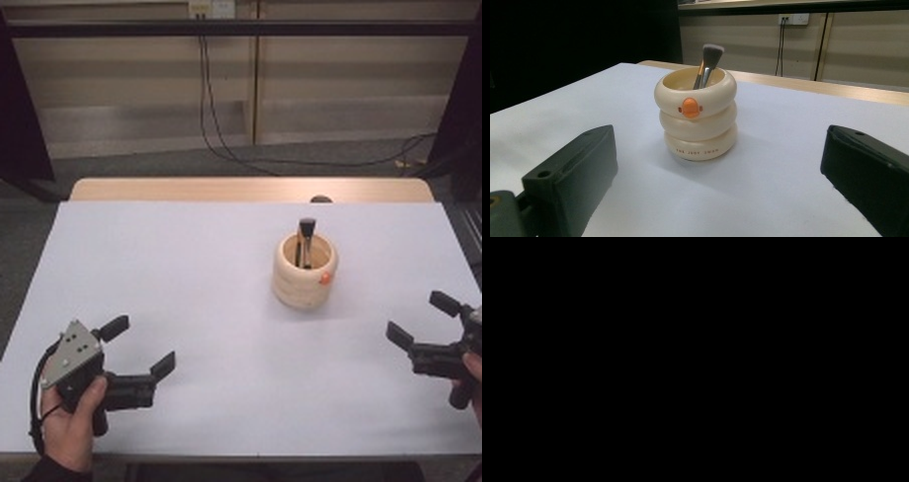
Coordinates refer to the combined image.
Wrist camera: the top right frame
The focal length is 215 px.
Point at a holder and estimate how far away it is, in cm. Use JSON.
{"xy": [695, 114], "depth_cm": 23.0}
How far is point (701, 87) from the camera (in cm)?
28.1
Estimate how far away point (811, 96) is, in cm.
38.8
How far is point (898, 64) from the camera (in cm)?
116.7
